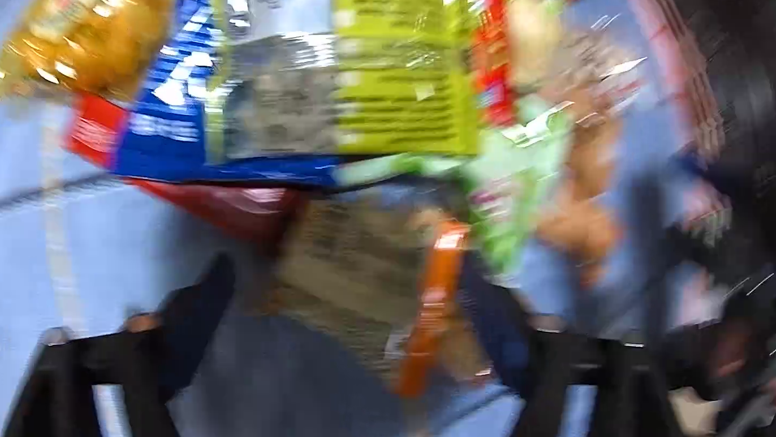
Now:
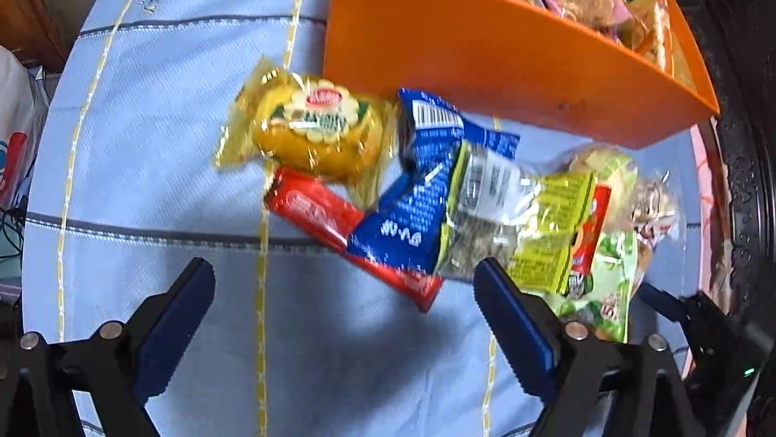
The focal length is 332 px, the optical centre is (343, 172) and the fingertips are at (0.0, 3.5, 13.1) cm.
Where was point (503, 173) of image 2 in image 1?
out of view
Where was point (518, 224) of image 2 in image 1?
[322, 32]
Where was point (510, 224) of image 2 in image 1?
[304, 35]
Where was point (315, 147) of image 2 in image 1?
[62, 50]
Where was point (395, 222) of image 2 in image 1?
[147, 113]
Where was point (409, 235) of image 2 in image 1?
[171, 128]
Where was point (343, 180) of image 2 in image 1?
[117, 85]
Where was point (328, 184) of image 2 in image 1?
[109, 97]
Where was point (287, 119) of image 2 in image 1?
[33, 29]
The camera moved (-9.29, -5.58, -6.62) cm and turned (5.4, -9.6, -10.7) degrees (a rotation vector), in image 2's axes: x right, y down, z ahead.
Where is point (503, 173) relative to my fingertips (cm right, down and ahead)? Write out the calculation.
Match in image 1: out of view, so can't triangulate
Depth ≈ 16.0 cm
Right of the camera ≈ 8.4 cm
Down from the camera ≈ 0.1 cm
From the fingertips = (right, down, depth) - fingertips = (8.4, 0.1, 16.0) - (0.0, 3.5, 13.1) = (8.4, -3.4, 2.9) cm
Would closing now pinch that exact spot? no
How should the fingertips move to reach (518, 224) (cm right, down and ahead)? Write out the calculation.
Match in image 1: (322, 32)
Lens distortion: too large to triangulate
Depth ≈ 16.3 cm
Right of the camera ≈ 9.6 cm
Down from the camera ≈ 2.9 cm
From the fingertips = (right, down, depth) - fingertips = (9.6, 2.9, 16.3) - (0.0, 3.5, 13.1) = (9.6, -0.6, 3.2) cm
Would closing now pinch that exact spot? no
